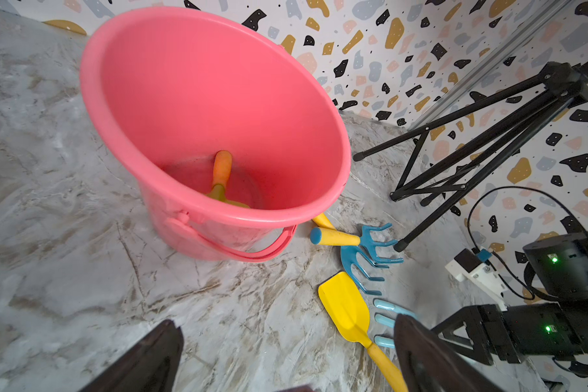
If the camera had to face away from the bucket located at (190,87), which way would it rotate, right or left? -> Right
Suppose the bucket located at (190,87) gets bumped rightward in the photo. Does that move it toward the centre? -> Yes
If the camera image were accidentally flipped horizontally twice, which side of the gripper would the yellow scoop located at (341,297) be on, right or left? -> Right
